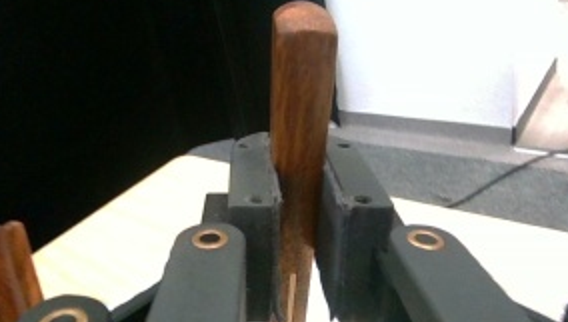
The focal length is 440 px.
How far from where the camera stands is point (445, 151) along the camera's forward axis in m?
1.77

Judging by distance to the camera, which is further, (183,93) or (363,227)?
(183,93)

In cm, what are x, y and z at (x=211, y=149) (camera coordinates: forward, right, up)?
(183.1, -31.2, 5.1)

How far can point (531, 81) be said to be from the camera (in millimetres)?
1782

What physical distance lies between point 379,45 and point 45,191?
1.38 m

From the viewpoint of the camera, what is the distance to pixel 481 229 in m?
0.45

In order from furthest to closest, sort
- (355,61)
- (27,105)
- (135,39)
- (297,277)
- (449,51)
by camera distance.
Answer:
(355,61)
(449,51)
(135,39)
(27,105)
(297,277)

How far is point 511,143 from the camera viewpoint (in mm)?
1706

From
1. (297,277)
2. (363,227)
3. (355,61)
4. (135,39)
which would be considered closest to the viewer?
(363,227)

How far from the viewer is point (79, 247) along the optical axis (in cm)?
56.8

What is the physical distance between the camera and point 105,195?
4.699 feet

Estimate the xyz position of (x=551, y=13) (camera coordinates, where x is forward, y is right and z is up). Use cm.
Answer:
(192.8, 114.8, 64.1)

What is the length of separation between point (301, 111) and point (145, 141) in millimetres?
1537

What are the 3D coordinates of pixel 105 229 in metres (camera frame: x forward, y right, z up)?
(0.595, -0.251, -0.095)

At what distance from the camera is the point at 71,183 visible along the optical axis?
132.8cm

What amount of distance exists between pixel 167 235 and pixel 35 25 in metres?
0.97

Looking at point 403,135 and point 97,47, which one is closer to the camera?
point 97,47

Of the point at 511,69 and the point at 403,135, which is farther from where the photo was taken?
the point at 403,135

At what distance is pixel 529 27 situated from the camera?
1.66 meters

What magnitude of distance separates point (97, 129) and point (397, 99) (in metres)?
1.23

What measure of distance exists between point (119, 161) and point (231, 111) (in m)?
0.47

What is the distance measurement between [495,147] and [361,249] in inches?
72.15

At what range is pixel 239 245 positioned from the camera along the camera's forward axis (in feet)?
0.23
